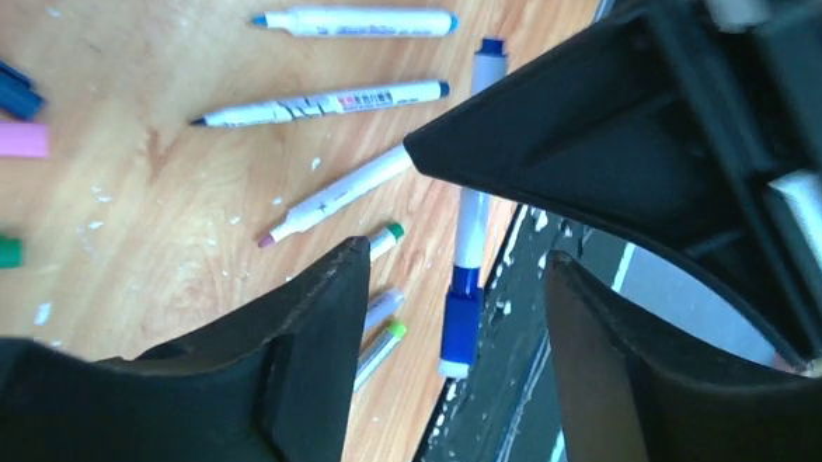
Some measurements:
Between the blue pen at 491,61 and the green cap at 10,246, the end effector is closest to the blue pen.
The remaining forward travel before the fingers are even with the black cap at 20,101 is 6.1 cm.
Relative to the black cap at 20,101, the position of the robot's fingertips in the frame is lower.
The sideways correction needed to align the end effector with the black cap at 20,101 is 15.7 cm left.
